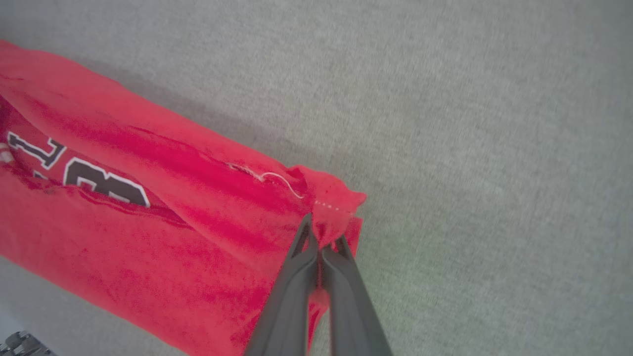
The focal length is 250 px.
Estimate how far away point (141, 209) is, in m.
0.163
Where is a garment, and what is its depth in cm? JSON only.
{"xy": [161, 240], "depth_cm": 15.7}
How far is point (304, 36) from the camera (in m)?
0.178
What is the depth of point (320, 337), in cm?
15.1
